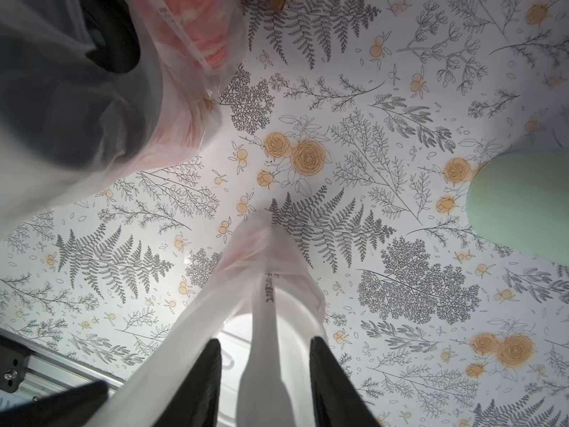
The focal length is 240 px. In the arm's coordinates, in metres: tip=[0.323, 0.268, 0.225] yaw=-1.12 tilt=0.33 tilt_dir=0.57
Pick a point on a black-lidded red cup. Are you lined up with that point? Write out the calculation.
Black-lidded red cup: pixel (205, 41)
Where the gripper would land: (265, 317)
Error right in the picture ≈ -0.055 m
Error up in the picture ≈ 0.170 m
Picture right, in the arm's axes = (cos(yaw), sin(yaw)) = (cos(-1.12), sin(-1.12)) = (0.436, -0.900)
Picture up, in the arm's axes = (-sin(yaw), cos(yaw)) = (0.900, 0.436)
Move = error right × picture right + error up × picture up = -0.055 × (0.436, -0.900) + 0.170 × (0.900, 0.436) = (0.129, 0.124) m
New position = tip + move = (0.323, 0.268) + (0.129, 0.124) = (0.452, 0.392) m
Length of the move = √(0.129² + 0.124²) = 0.179 m
Lined up (within 0.02 m)? 0.179 ≥ 0.02, so no
